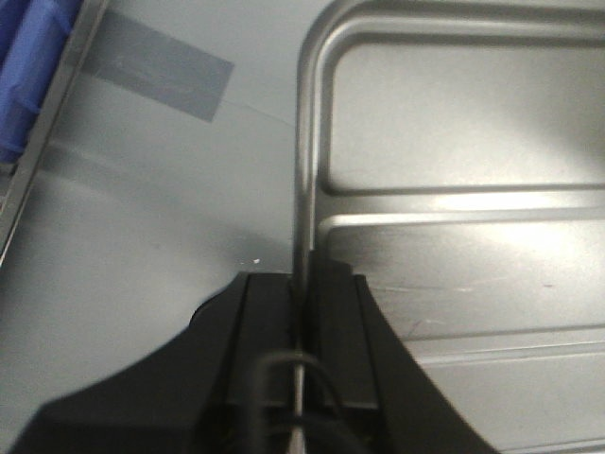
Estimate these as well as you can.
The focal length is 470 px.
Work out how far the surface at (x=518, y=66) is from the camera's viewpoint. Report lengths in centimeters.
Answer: around 12.7cm
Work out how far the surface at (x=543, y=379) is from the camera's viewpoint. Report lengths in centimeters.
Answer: around 15.1cm
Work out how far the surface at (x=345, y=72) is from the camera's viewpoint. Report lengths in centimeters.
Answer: around 12.0cm
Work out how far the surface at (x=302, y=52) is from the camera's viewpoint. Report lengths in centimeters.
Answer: around 11.5cm
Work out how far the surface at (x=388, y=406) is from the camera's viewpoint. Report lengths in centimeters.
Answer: around 6.4cm
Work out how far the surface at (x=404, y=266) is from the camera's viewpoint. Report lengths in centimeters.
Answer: around 13.3cm
